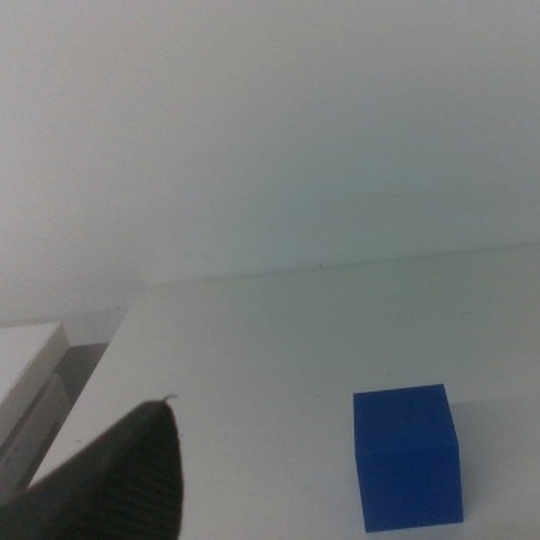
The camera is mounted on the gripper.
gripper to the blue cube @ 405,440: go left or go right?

right

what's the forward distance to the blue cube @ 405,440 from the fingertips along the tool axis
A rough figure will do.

0.17 meters

